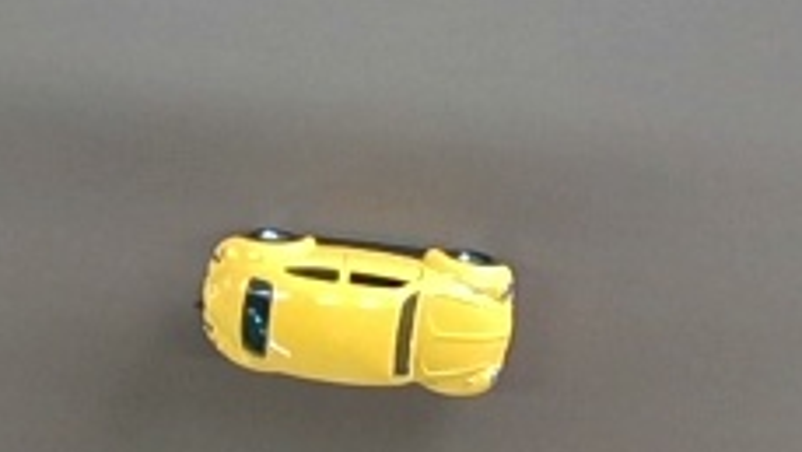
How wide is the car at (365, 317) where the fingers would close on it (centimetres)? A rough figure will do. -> 5 centimetres, roughly.
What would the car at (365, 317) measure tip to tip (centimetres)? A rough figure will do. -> close to 11 centimetres
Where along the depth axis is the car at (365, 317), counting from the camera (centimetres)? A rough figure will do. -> 44 centimetres from the camera.
